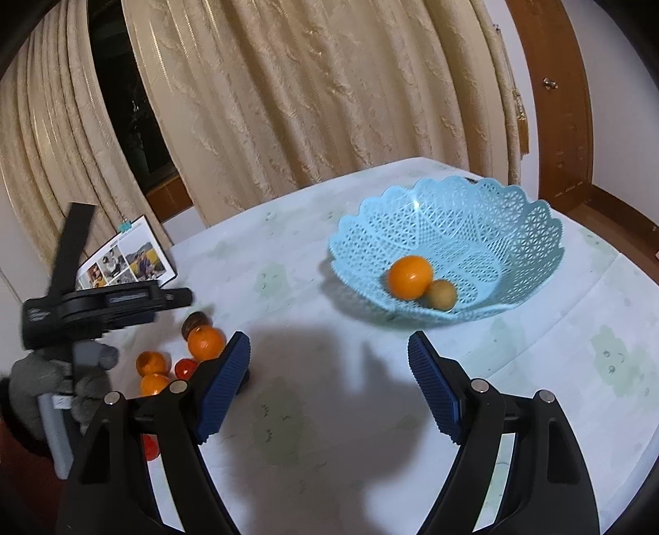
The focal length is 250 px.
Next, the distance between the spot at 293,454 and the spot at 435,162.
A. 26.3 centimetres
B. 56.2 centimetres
B. 56.2 centimetres

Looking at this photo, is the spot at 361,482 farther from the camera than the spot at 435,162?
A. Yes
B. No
B. No

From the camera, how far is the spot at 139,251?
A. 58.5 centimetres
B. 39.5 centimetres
B. 39.5 centimetres

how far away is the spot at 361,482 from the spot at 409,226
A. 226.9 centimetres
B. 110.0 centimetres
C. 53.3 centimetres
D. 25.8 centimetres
D. 25.8 centimetres

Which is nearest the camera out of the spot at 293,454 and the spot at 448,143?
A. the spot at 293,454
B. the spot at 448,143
A. the spot at 293,454

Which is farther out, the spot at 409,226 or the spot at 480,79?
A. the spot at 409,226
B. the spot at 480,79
B. the spot at 480,79

